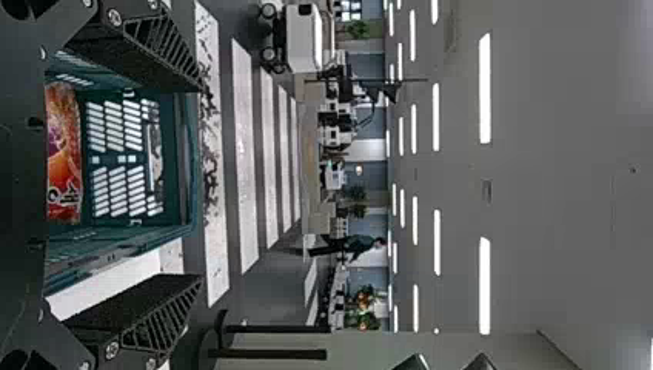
The camera is separated from the surface at <142, 224> by 0.4 m.
In the comparison between the surface at <217, 87> and the crate located at <180, 162>, the closer to the camera is the crate located at <180, 162>.
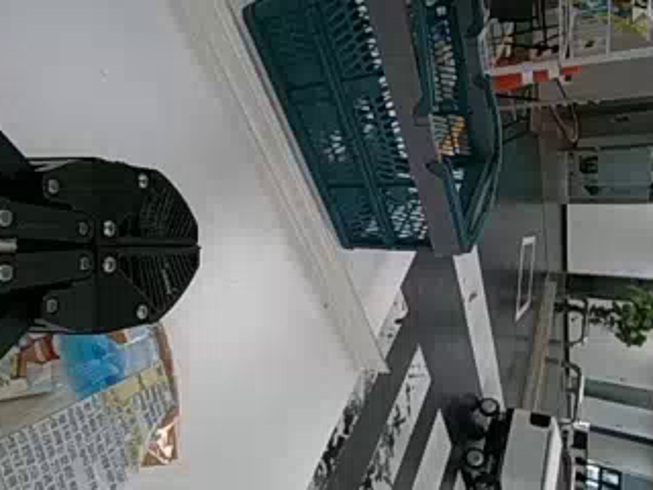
The camera is separated from the surface at <370, 123> by 0.4 m.
In the comparison between the surface at <460, 360> and the surface at <227, 45>, the closer to the camera is the surface at <227, 45>.
